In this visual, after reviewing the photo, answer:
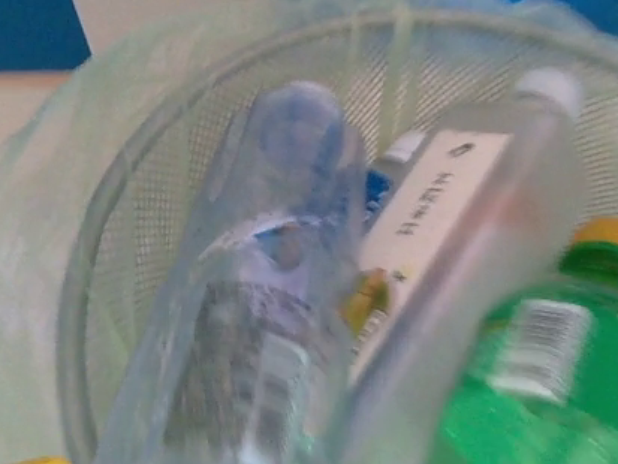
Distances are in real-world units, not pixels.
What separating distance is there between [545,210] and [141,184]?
0.447 feet

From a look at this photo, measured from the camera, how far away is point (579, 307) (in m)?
0.15

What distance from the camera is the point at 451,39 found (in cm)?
24.8

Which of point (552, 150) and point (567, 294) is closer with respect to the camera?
point (567, 294)

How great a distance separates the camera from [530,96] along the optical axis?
23.0cm

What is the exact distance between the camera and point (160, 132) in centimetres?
20.3

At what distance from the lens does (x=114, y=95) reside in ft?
0.64

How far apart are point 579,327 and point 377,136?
0.16m

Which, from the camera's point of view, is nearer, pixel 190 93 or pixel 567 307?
pixel 567 307

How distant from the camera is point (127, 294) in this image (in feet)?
0.61

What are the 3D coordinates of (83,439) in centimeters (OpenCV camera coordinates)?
(-5.5, 5.1, 14.6)

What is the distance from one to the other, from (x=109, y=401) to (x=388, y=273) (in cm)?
9.1

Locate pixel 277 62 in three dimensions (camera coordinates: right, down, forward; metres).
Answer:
(-0.012, -0.066, 0.236)

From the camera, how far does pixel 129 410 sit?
0.527ft

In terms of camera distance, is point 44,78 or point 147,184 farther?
point 44,78

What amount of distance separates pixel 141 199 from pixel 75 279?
0.04 m

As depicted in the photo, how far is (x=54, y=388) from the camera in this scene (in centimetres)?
14.8
